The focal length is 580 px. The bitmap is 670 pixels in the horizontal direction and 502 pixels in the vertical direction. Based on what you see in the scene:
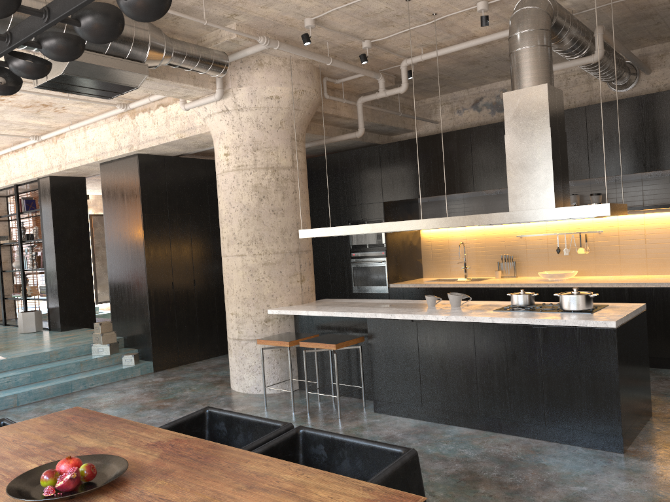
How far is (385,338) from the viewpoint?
5342 millimetres

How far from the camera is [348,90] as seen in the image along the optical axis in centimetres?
782

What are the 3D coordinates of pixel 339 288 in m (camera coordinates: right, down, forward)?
(0.07, 0.60, 9.20)

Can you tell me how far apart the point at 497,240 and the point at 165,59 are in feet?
17.9

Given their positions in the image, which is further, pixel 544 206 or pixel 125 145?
pixel 125 145

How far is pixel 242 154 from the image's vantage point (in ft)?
21.1

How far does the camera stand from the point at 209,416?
3319 mm

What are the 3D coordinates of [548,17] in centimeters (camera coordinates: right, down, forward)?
(174, -191, 474)

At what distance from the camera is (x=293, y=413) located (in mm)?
5636

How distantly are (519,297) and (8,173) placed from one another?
9.15 metres

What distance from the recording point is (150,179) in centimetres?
807

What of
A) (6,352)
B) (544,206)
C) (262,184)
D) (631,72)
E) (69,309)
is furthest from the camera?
(69,309)

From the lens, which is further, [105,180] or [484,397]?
[105,180]

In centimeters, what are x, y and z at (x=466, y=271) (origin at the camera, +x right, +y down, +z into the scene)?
(198, 31, 870)

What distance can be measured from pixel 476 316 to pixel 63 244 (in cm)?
745

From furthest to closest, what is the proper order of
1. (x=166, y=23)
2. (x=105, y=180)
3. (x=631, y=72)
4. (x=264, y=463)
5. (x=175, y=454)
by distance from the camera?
(x=105, y=180) → (x=631, y=72) → (x=166, y=23) → (x=175, y=454) → (x=264, y=463)

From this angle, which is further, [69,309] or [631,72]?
[69,309]

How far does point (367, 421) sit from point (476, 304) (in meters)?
1.50

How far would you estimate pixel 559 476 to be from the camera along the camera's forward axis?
3.82 m

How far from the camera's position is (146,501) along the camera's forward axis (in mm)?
2088

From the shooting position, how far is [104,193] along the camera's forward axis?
852 cm

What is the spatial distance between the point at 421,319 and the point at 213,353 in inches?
180

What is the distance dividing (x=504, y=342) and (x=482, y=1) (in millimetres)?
3145
